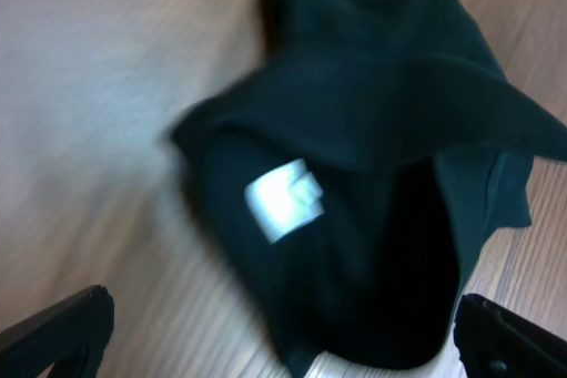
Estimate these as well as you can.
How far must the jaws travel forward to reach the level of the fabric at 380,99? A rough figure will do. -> About 9 cm, forward only.
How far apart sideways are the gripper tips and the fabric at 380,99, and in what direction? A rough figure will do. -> Around 4 cm to the right.
